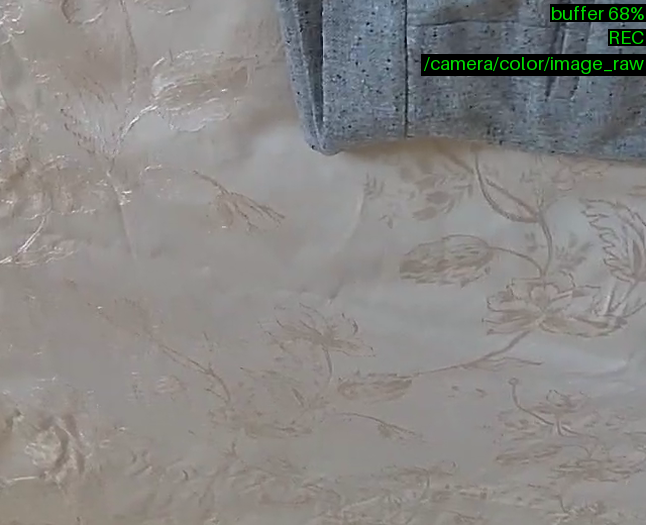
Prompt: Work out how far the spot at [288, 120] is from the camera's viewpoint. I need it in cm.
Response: About 43.2 cm.

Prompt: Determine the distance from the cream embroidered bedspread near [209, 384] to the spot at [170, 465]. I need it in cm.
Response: About 19.9 cm.

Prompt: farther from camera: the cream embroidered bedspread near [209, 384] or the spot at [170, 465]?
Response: The spot at [170, 465].

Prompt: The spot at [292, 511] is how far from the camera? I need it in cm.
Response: About 86.1 cm.

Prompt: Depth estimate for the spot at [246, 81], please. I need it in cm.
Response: About 41.5 cm.

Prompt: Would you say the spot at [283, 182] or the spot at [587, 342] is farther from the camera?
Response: The spot at [587, 342].

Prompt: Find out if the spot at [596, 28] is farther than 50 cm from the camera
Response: No.

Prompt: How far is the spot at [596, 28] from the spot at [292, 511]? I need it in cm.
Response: About 67.9 cm.

